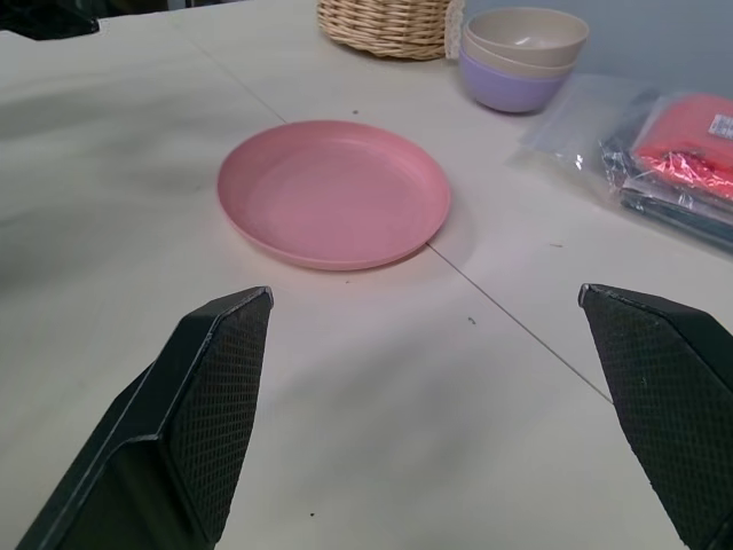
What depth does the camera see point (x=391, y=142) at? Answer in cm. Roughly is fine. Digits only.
44
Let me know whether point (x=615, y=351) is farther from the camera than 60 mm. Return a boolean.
True
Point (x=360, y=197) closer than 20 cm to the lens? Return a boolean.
False
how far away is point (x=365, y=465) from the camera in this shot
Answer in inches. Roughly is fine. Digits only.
10
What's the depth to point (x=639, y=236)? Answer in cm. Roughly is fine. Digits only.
42
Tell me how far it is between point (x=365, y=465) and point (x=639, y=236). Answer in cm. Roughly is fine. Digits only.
34
